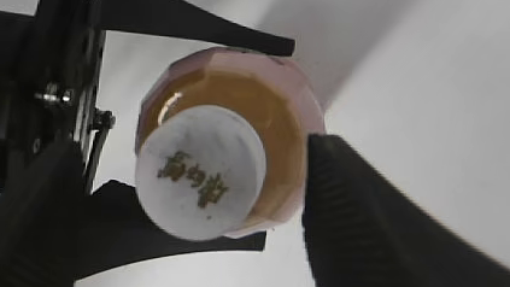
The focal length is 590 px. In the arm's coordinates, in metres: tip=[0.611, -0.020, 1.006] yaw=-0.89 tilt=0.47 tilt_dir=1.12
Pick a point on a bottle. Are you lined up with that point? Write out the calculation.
Bottle: at (228, 117)
Spot straight below the gripper: (208, 168)
Offset right in the image: about 0.004 m
Offset up in the image: about 0.011 m
Image right, in the arm's axes = (cos(yaw), sin(yaw)) = (cos(-0.89), sin(-0.89)) = (0.629, -0.777)
Image up, in the arm's axes = (-sin(yaw), cos(yaw)) = (0.777, 0.629)
Move = offset right * image right + offset up * image up = 0.004 * (0.629, -0.777) + 0.011 * (0.777, 0.629) = (0.011, 0.004) m
Target = tip + move = (0.611, -0.020) + (0.011, 0.004) = (0.622, -0.016) m
Distance to move = sqrt(0.011^2 + 0.004^2) = 0.012 m
Lined up (within 0.02 m)? 0.012 < 0.02, so yes
